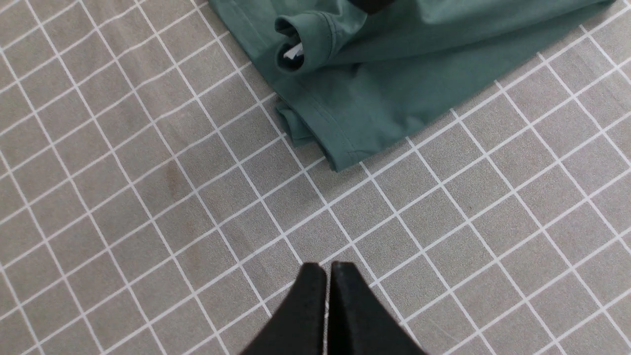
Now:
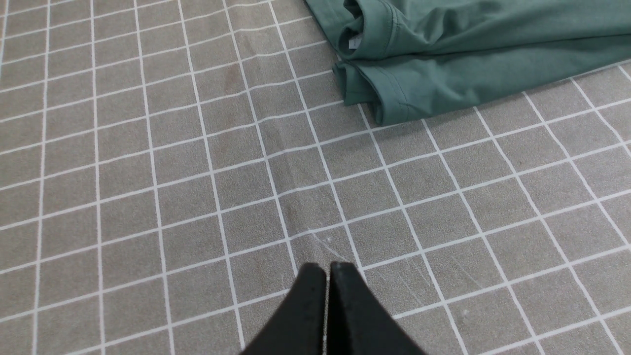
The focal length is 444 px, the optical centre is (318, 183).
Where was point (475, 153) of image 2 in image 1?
[429, 207]
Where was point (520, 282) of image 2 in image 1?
[489, 327]
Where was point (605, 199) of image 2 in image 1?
[549, 225]
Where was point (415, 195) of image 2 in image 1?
[385, 266]
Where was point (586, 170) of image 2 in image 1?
[530, 199]
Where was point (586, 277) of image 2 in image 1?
[541, 308]
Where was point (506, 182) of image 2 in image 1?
[461, 231]
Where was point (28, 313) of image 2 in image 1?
out of view
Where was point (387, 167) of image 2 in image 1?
[354, 246]
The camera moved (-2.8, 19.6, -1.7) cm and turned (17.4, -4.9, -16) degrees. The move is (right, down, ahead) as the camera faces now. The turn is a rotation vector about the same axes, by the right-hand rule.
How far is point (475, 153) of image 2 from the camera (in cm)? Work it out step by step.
Same point in image 1: (429, 207)
Lens distortion: small
Without the rotation = (429, 207) rotated by (-17.4, 4.9, 16) degrees = (448, 389)
Disparity in y = 389 - 153 = 236 px
Pixels from centre = 389 - 183 = 206 px
Depth = (focal length · move down - pixels from centre · move ahead) / disparity = (444 · 19.6 - 206 · (-1.7)) / 236 = (8702.4 - (-350.2)) / 236 = 9052.6 / 236 = 38.4 cm
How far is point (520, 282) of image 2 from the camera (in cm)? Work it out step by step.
Same point in image 1: (489, 327)
Lens distortion: small
Without the rotation = (489, 327) rotated by (-17.4, 4.9, 16) degrees = (492, 568)
Disparity in y = 568 - 282 = 286 px
Pixels from centre = 568 - 183 = 385 px
Depth = (focal length · move down - pixels from centre · move ahead) / disparity = (444 · 19.6 - 385 · (-1.7)) / 286 = (8702.4 - (-654.5)) / 286 = 9356.9 / 286 = 32.7 cm
